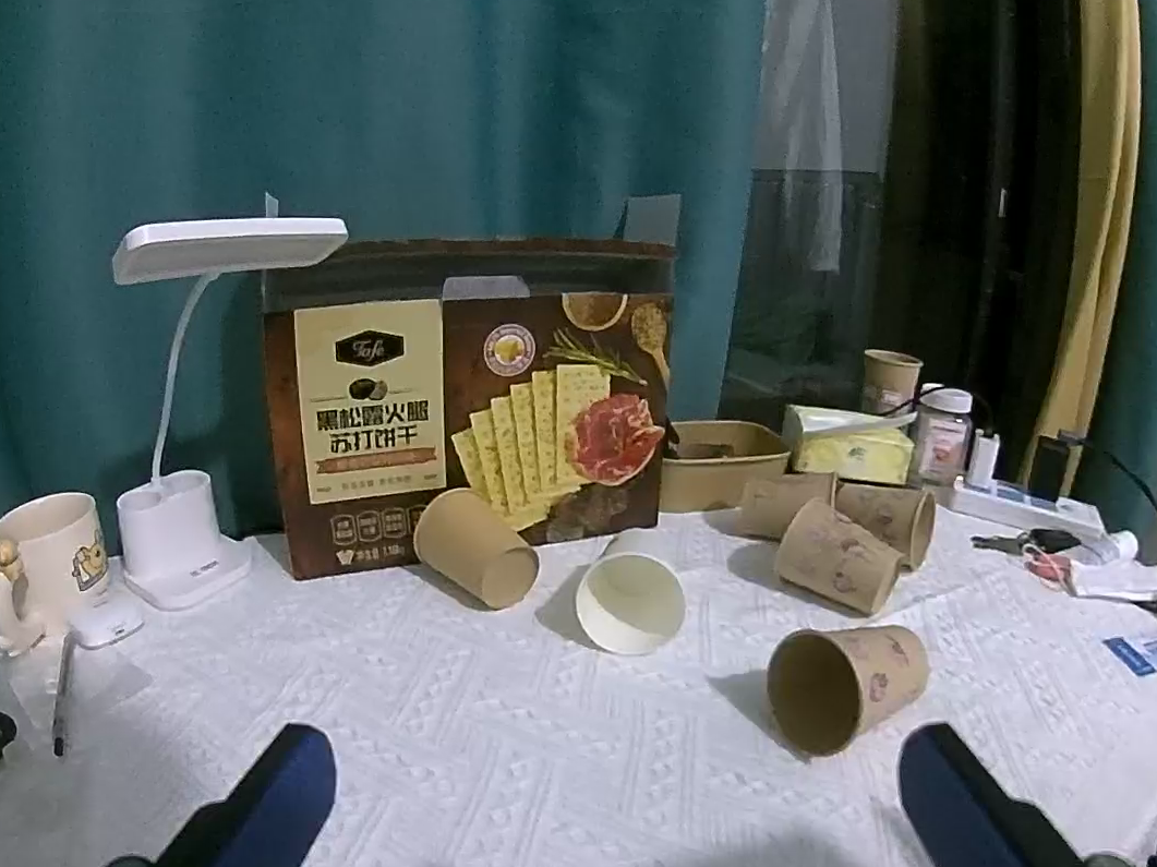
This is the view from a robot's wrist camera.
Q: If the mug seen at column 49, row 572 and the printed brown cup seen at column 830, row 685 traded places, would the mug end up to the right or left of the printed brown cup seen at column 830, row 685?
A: right
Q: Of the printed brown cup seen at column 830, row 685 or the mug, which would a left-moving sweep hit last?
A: the mug
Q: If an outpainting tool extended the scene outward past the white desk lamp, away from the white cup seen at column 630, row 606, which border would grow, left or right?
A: left
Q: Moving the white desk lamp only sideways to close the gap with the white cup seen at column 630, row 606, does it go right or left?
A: right
